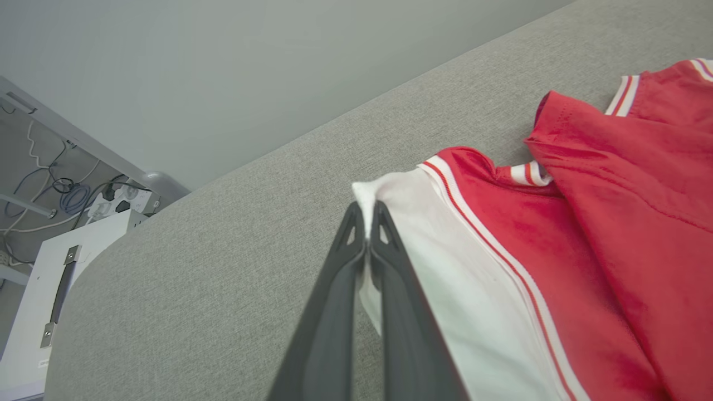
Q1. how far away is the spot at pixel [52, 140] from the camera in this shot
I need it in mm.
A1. 1171mm.

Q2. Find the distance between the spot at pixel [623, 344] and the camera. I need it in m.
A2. 0.128m.

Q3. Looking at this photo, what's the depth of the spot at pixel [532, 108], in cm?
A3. 23.8cm.

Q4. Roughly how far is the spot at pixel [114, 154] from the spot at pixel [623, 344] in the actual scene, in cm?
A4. 64.6cm.

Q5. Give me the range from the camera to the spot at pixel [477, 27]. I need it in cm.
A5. 53.2cm.

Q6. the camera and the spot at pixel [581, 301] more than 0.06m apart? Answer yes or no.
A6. Yes.

